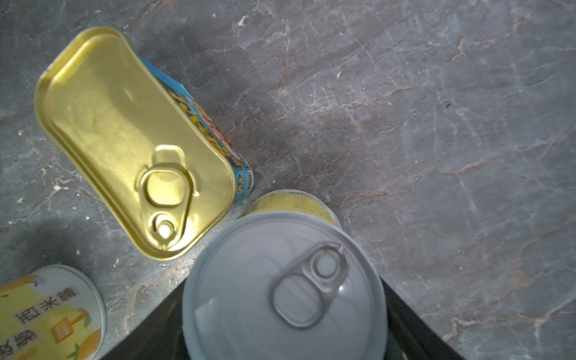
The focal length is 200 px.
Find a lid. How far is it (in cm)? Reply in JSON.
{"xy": [146, 159], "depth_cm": 9.1}
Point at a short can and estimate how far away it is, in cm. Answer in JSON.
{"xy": [52, 314], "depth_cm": 12.3}
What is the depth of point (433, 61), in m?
0.125
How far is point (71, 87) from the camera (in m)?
0.094
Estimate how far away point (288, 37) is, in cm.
13.2
